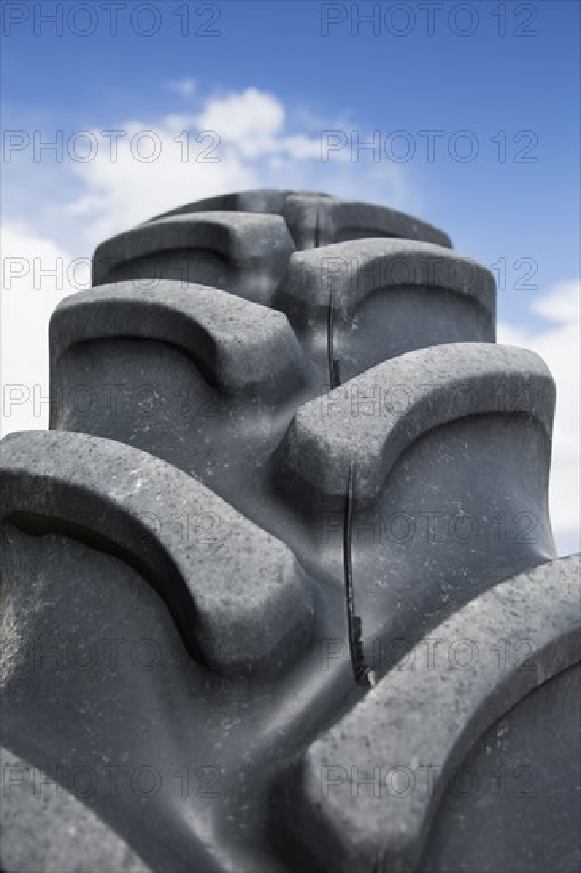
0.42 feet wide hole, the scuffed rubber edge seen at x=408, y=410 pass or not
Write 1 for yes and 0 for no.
1
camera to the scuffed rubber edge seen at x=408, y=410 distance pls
roughly 4.4 feet
